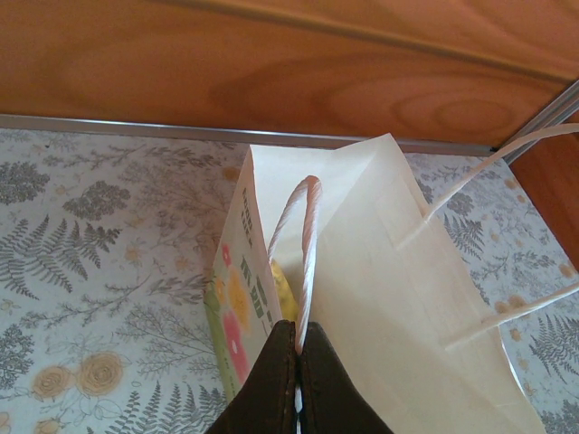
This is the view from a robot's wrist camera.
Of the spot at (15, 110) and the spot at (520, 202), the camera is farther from the spot at (520, 202).
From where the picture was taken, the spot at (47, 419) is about 31 cm away.
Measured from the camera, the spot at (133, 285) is 40 cm away.
